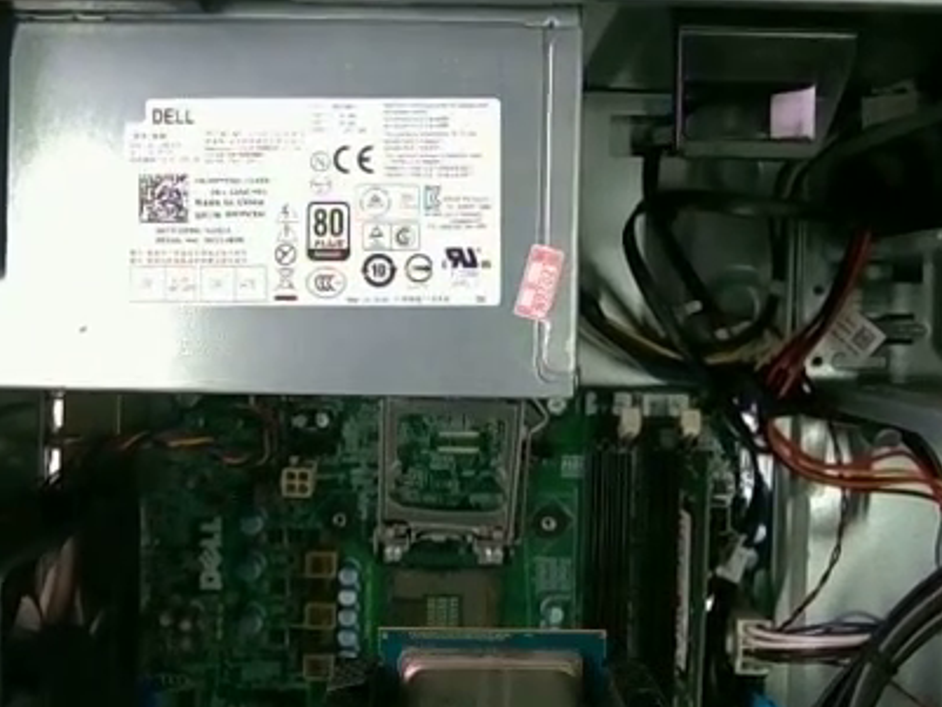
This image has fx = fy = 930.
Guess how far the white label located at (290, 203) is from the lens.
Answer:
191 millimetres
In this image, is the white label located at (290, 203) narrower than 80 millimetres? True or false?
Answer:
true
Give me a length estimate for the white label located at (290, 203).
Answer:
74 millimetres
